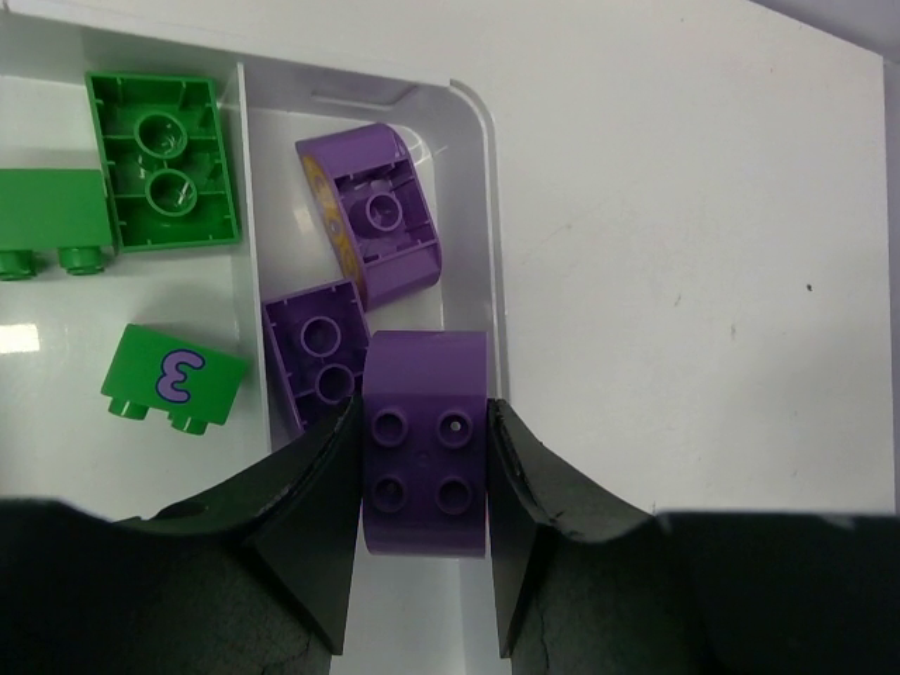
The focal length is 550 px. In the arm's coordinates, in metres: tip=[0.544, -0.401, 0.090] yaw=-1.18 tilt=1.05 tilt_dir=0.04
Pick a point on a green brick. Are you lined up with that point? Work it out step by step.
Green brick: pixel (189, 380)
Going straight down, the gripper lands at: (426, 406)
Error right in the image: about -0.056 m
Error up in the image: about 0.006 m
Image right, in the arm's axes = (cos(yaw), sin(yaw)) = (cos(-1.18), sin(-1.18)) = (0.381, -0.925)
Image up, in the arm's axes = (-sin(yaw), cos(yaw)) = (0.925, 0.381)
Move = error right * image right + error up * image up = -0.056 * (0.381, -0.925) + 0.006 * (0.925, 0.381) = (-0.016, 0.054) m
Goal = tip + move = (0.544, -0.401) + (-0.016, 0.054) = (0.528, -0.347) m
Distance to move = sqrt((-0.016)^2 + 0.054^2) = 0.056 m
Lined up (within 0.02 m)? 0.056 >= 0.02, so no
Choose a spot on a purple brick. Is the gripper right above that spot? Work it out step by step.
Purple brick: pixel (426, 378)
Going straight down, the gripper lands at: (426, 406)
Error right in the image: about -0.006 m
Error up in the image: about 0.007 m
Image right, in the arm's axes = (cos(yaw), sin(yaw)) = (cos(-1.18), sin(-1.18)) = (0.381, -0.925)
Image up, in the arm's axes = (-sin(yaw), cos(yaw)) = (0.925, 0.381)
Move = error right * image right + error up * image up = -0.006 * (0.381, -0.925) + 0.007 * (0.925, 0.381) = (0.004, 0.008) m
Goal = tip + move = (0.544, -0.401) + (0.004, 0.008) = (0.548, -0.393) m
Distance to move = sqrt(0.004^2 + 0.008^2) = 0.009 m
Lined up (within 0.02 m)? 0.009 < 0.02, so yes
